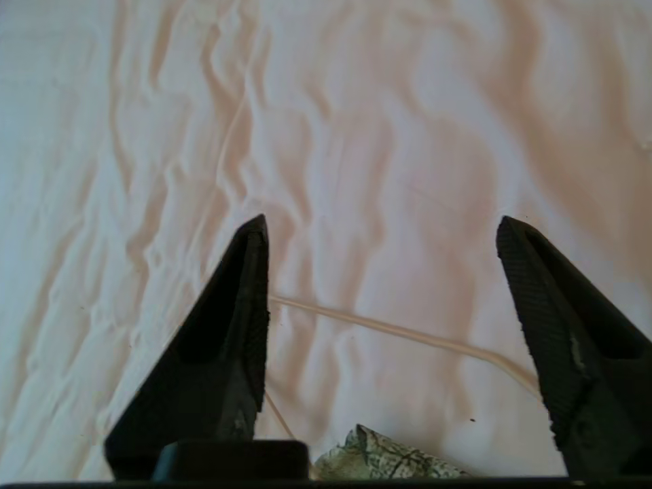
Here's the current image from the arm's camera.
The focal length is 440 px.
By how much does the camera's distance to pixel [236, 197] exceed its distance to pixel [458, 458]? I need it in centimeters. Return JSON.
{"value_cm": 12.4}
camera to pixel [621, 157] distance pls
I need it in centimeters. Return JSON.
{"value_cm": 17.8}
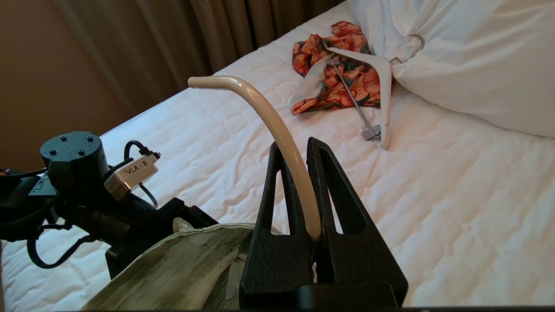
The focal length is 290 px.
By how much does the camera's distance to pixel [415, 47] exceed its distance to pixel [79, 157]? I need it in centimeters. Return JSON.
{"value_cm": 43.1}
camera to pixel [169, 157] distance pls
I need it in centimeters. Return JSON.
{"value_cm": 80.1}
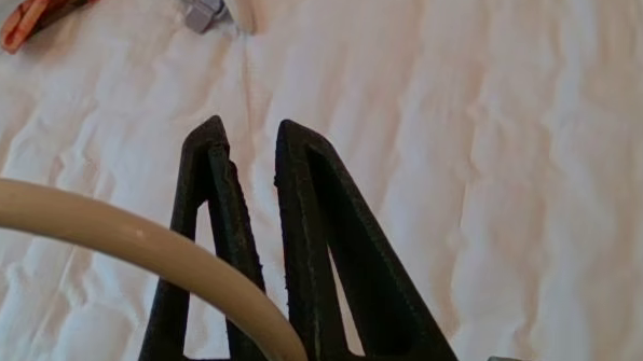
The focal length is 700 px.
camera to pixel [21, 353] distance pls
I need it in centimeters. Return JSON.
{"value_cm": 58.1}
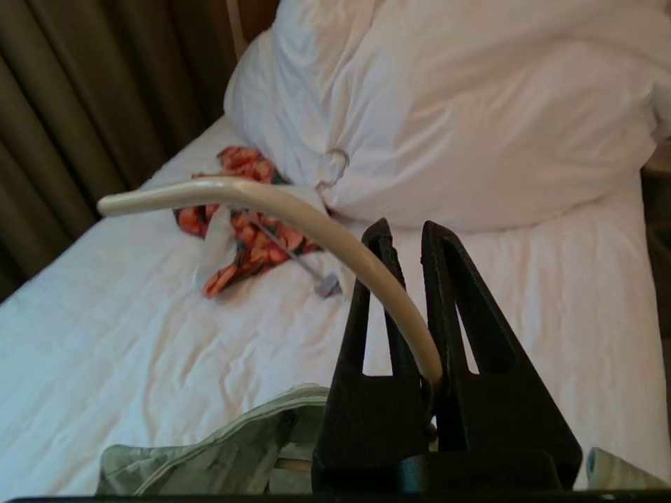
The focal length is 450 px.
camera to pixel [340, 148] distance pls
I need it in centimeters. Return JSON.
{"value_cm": 93.8}
